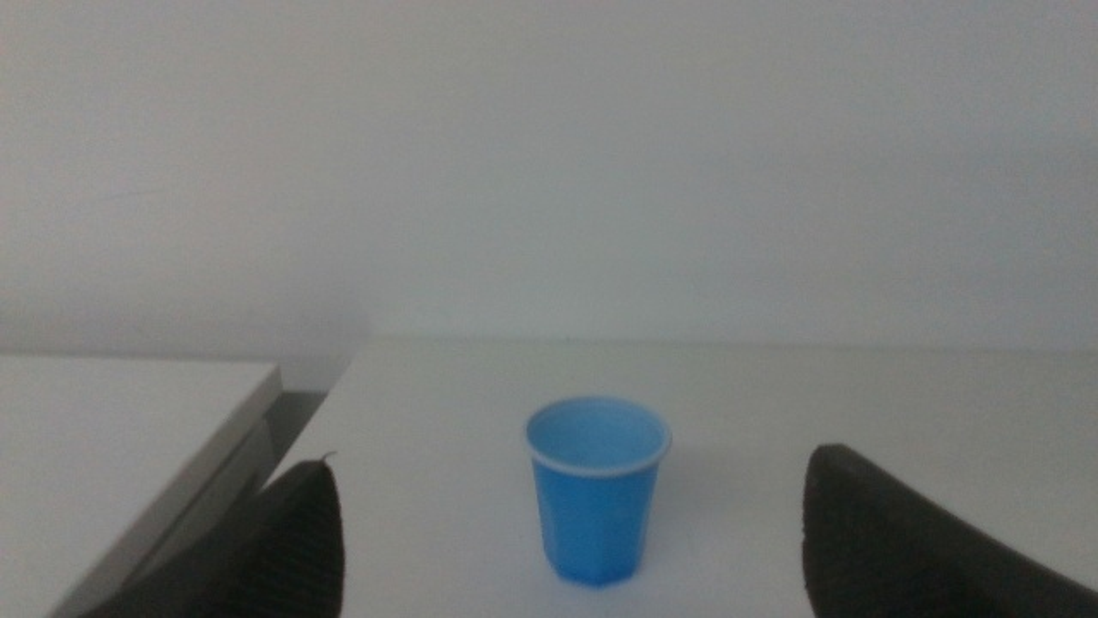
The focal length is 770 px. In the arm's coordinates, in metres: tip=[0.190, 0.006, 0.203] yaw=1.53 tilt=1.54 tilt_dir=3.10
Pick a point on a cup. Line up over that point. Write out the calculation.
Cup: at (597, 490)
Spot straight below the gripper: below the image
Gap right in the image ~ 0.020 m
Gap up in the image ~ 0.193 m
Image right, in the arm's axes = (cos(yaw), sin(yaw)) = (cos(1.53), sin(1.53)) = (0.041, 0.999)
Image up, in the arm's axes = (-sin(yaw), cos(yaw)) = (-0.999, 0.041)
Move = gap right * image right + gap up * image up = 0.020 * (0.041, 0.999) + 0.193 * (-0.999, 0.041) = (-0.192, 0.028) m
Goal = tip + move = (0.190, 0.006) + (-0.192, 0.028) = (-0.002, 0.034) m
Length of the move = sqrt((-0.192)**2 + 0.028**2) = 0.194 m
Already lined up (within 0.02 m)? 0.194 >= 0.02, so no
